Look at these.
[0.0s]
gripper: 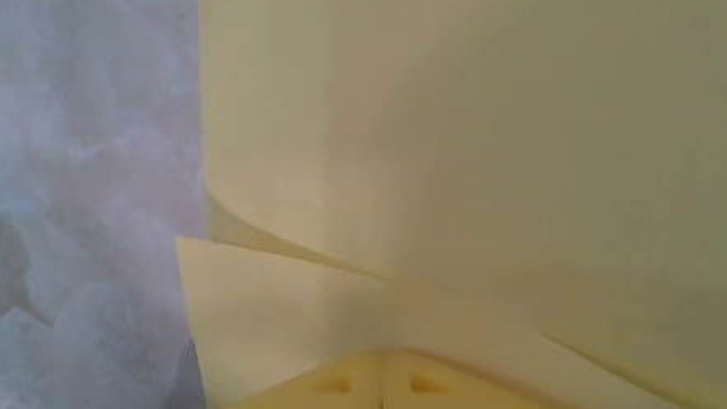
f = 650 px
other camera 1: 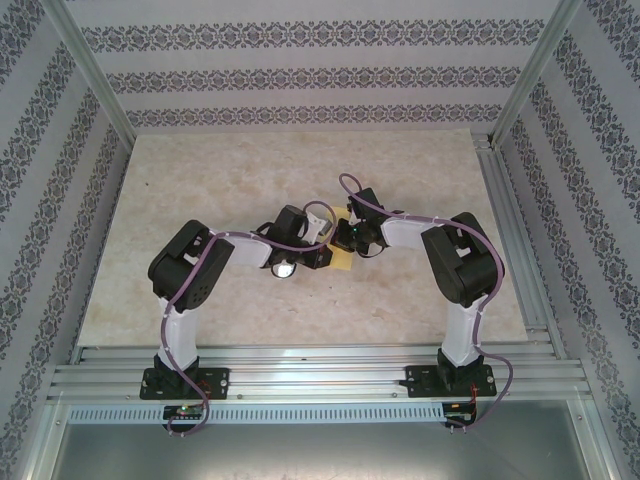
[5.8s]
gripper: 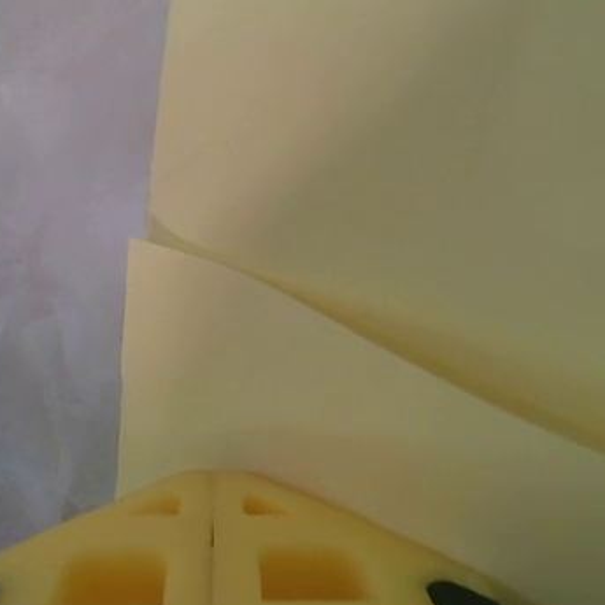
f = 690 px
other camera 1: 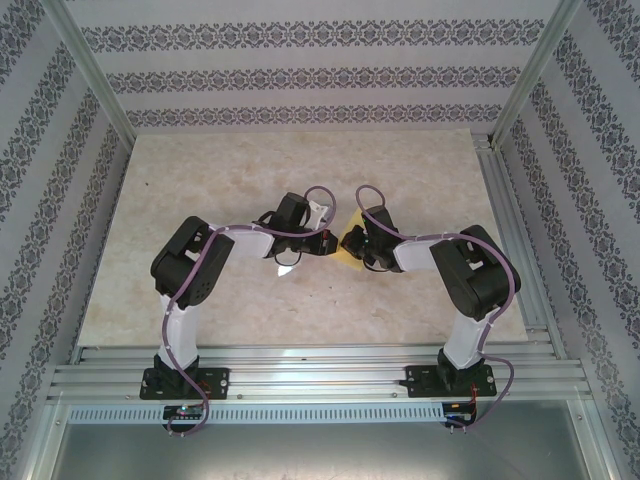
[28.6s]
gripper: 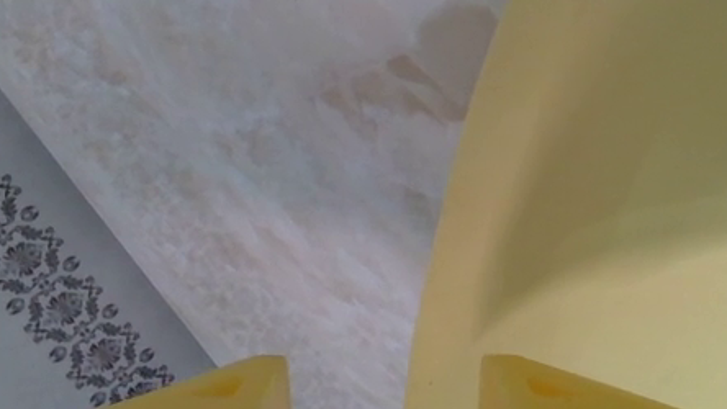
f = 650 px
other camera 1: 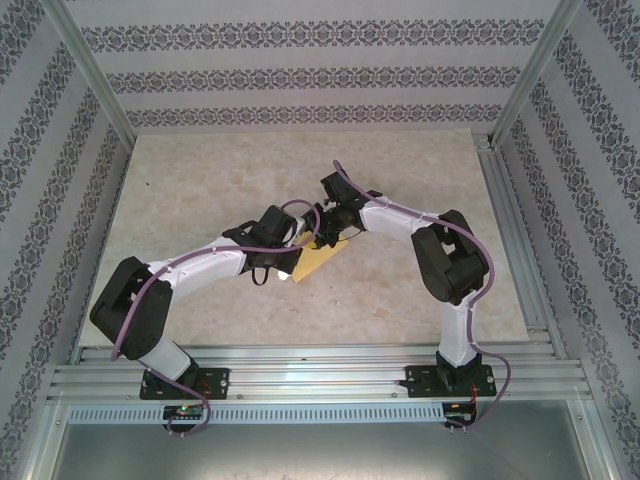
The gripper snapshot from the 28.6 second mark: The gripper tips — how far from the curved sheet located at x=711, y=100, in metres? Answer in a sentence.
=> The curved sheet located at x=711, y=100 lies roughly 0.065 m from the fingertips.
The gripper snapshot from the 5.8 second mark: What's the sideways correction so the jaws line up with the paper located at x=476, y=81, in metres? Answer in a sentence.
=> The off-center distance of the paper located at x=476, y=81 from the gripper centerline is 0.025 m right.
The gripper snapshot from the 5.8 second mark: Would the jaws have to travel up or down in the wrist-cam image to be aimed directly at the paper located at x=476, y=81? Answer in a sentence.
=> The gripper, to aim squarely at the paper located at x=476, y=81, must move in the image up.
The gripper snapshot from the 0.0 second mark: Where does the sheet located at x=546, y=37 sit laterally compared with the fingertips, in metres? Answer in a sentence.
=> The left/right displacement of the sheet located at x=546, y=37 relative to the tool tip is 0.017 m right.
